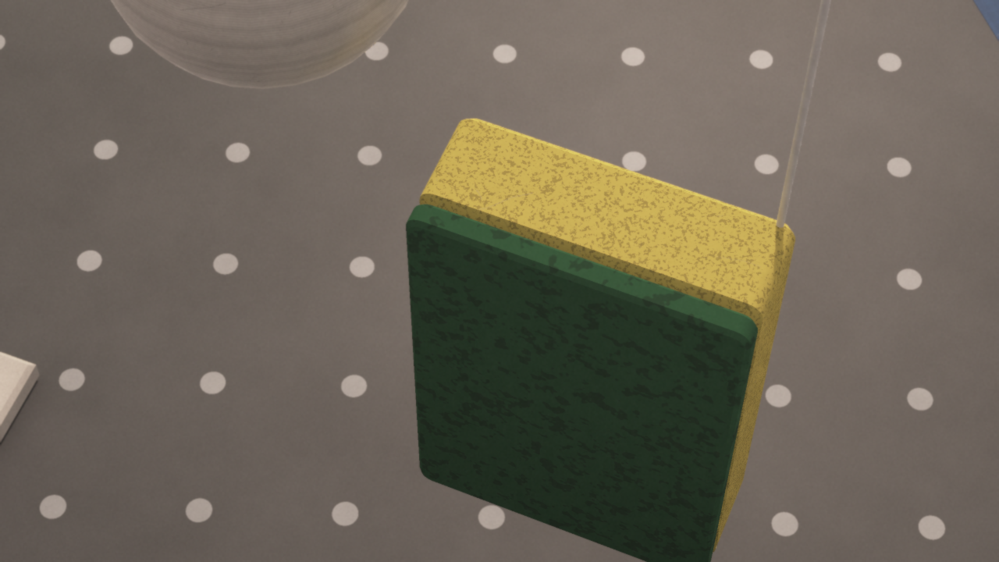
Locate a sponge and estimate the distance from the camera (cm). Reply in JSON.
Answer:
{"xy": [589, 341], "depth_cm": 45.0}

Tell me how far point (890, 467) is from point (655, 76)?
20.5 centimetres

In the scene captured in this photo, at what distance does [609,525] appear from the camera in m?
0.516

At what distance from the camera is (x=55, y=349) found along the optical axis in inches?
33.88

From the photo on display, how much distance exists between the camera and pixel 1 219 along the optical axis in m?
0.893

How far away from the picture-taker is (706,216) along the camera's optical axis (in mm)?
441

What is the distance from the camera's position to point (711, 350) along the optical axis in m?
0.434

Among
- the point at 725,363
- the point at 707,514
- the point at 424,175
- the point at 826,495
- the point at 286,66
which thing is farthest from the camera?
the point at 424,175

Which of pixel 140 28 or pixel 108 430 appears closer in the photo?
pixel 140 28

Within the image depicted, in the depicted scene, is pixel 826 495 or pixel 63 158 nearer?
pixel 826 495

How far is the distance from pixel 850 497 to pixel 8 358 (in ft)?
1.078

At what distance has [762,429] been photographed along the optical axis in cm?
84.3

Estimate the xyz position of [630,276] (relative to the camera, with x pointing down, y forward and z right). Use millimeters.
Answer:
(-1, 433, 26)

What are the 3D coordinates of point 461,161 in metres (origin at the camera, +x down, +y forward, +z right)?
(-0.024, 0.448, -0.008)

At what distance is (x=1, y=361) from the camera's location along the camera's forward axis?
2.767 ft

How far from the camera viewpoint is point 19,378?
2.754 feet

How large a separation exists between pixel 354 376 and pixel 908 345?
22.0 centimetres
